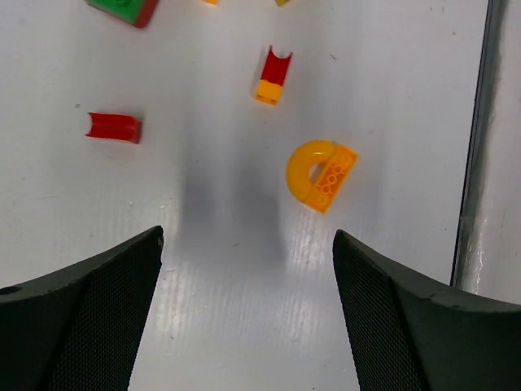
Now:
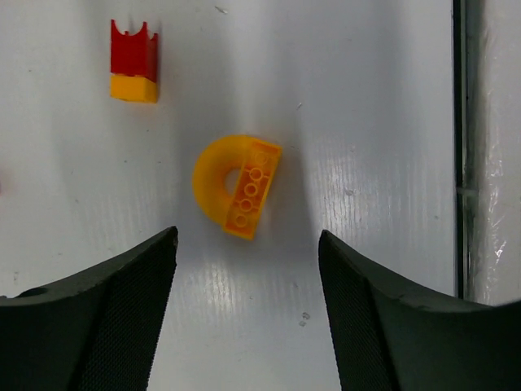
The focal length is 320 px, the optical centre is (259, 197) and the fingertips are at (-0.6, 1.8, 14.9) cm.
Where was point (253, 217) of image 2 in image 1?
[328, 199]
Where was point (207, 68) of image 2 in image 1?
[314, 91]
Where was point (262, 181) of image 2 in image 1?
[340, 175]
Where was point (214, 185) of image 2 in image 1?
[302, 172]
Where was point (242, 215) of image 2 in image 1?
[321, 196]
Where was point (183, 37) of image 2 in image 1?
[305, 68]
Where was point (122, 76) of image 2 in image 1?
[268, 82]
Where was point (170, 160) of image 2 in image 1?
[274, 147]
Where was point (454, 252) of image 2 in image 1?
[452, 257]
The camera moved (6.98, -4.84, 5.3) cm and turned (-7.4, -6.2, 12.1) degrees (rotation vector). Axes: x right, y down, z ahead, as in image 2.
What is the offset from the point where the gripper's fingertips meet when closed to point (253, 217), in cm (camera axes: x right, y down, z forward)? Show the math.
In image 1: (328, 199)
Lens distortion: small
Without the rotation = (328, 199) rotated by (7.4, 6.2, -12.1) degrees = (360, 138)
Disparity in x = 360 − 253 = 107 px
Pixels from centre = 360 − 259 = 101 px
Depth = (focal length × move right − pixels from centre × move ahead) / disparity = (320 × 6.98 − 101 × 5.3) / 107 = (2233.6 − 535.3) / 107 = 1698.3 / 107 = 15.9 cm
Right of the camera = (x − centre x) × depth / focal length = (253 − 259) × 15.9 / 320 = -0.3 cm
Down from the camera = (y − centre y) × depth / focal length = (217 − 197) × 15.9 / 320 = 1.0 cm
Offset = (right, down, depth) − fingertips = (-0.3, 1.0, 15.9) − (-0.6, 1.8, 14.9) = (0.3, -0.8, 1.0) cm
Between the fingers? maybe
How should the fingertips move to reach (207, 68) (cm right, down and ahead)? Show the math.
In image 1: (314, 91)
Lens distortion: small
Without the rotation = (314, 91) rotated by (7.4, 6.2, -12.1) degrees = (324, 26)
Disparity in x = 324 − 207 = 117 px
Pixels from centre = 324 − 259 = 65 px
Depth = (focal length × move right − pixels from centre × move ahead) / disparity = (320 × 6.98 − 65 × 5.3) / 117 = (2233.6 − 344.5) / 117 = 1889.1 / 117 = 16.1 cm
Right of the camera = (x − centre x) × depth / focal length = (207 − 259) × 16.1 / 320 = -2.6 cm
Down from the camera = (y − centre y) × depth / focal length = (68 − 197) × 16.1 / 320 = -6.5 cm
Offset = (right, down, depth) − fingertips = (-2.6, -6.5, 16.1) − (-0.6, 1.8, 14.9) = (-2.0, -8.3, 1.2) cm
Between the fingers? no
